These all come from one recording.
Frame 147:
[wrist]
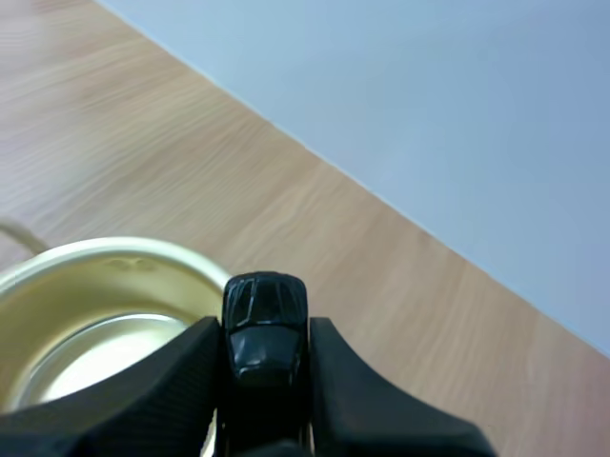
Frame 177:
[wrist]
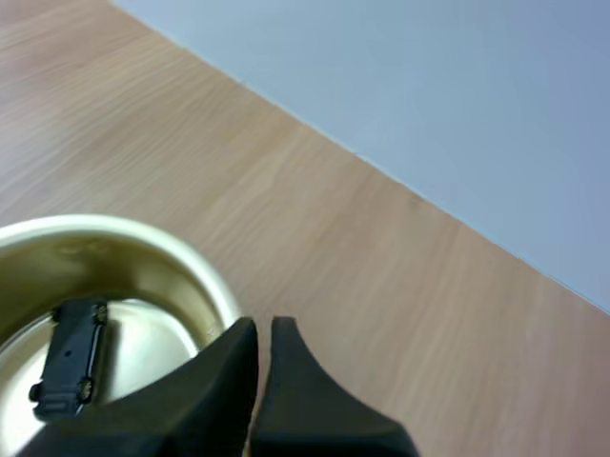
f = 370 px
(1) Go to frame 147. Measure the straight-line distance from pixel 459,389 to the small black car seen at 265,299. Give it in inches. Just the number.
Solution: 9.9
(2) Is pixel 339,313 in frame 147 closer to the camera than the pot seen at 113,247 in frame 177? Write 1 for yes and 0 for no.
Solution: 0
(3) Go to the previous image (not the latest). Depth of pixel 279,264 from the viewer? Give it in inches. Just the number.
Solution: 12.6
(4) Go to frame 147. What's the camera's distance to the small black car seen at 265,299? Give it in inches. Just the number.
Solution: 4.3
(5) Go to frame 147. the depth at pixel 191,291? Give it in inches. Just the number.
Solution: 8.6
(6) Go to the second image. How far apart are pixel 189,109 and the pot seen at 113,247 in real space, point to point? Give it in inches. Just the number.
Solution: 7.9
